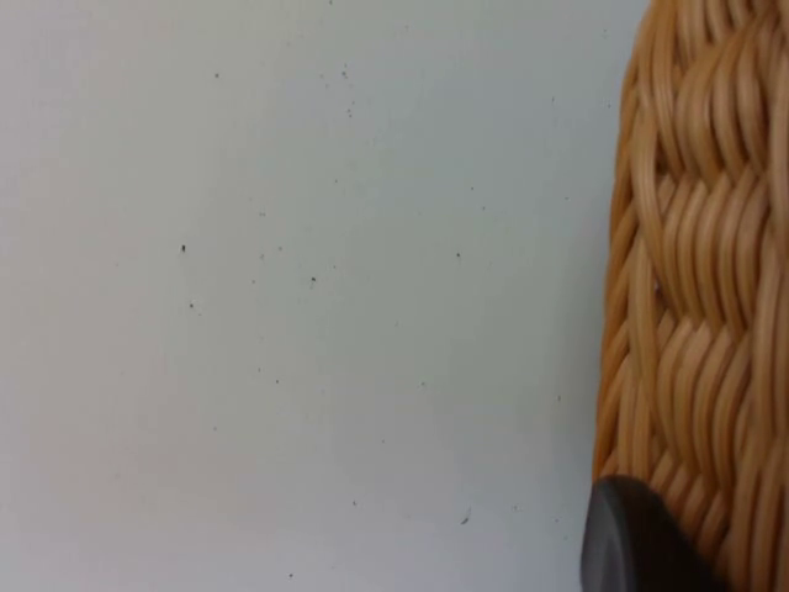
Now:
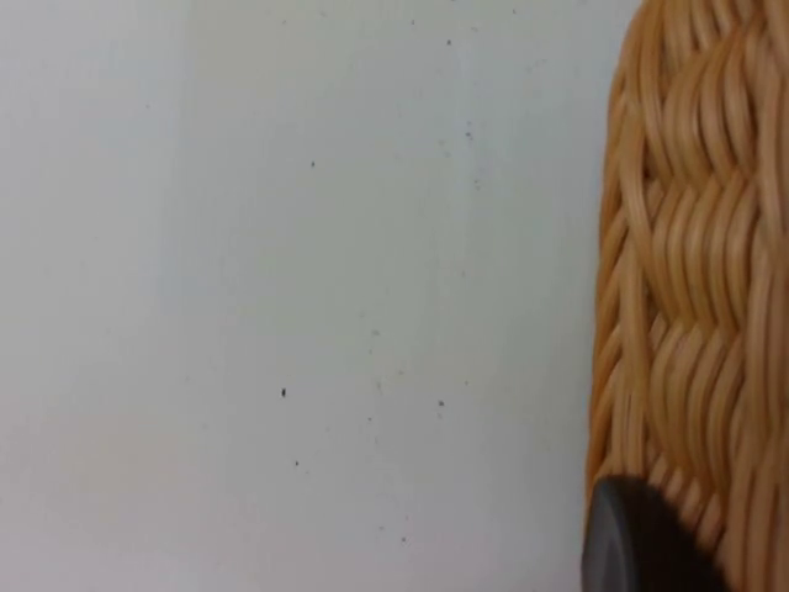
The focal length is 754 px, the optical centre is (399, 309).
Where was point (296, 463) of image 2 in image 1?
[191, 309]
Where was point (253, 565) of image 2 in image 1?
[150, 386]
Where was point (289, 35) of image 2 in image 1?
out of view
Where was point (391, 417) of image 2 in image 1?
[270, 284]
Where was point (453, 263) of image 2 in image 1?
[326, 170]
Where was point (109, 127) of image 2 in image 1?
[57, 27]
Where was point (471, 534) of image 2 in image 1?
[332, 387]
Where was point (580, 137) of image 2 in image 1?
[430, 87]
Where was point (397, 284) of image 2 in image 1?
[280, 180]
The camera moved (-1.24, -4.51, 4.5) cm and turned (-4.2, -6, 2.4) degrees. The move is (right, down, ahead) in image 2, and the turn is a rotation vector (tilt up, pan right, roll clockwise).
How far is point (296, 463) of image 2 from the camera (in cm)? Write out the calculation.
Same point in image 1: (191, 309)
Lens distortion: small
With the camera's turn undone = (191, 309) rotated by (4.2, 6, -2.4) degrees = (273, 261)
Parallax in y = 261 - 463 = -202 px
Pixels from centre = 261 - 309 = -48 px
Depth = (focal length * move down - pixels from centre * move ahead) / parallax = (754 * (-4.51) - (-48) * 4.5) / (-202) = (-3400.54 - (-216)) / (-202) = -3184.54 / (-202) = 15.8 cm
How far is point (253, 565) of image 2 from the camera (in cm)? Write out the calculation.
Same point in image 1: (150, 386)
Lens distortion: small
With the camera's turn undone = (150, 386) rotated by (4.2, 6, -2.4) degrees = (238, 337)
Parallax in y = 337 - 565 = -228 px
Pixels from centre = 337 - 309 = 28 px
Depth = (focal length * move down - pixels from centre * move ahead) / parallax = (754 * (-4.51) - 28 * 4.5) / (-228) = (-3400.54 - 126) / (-228) = -3526.54 / (-228) = 15.5 cm
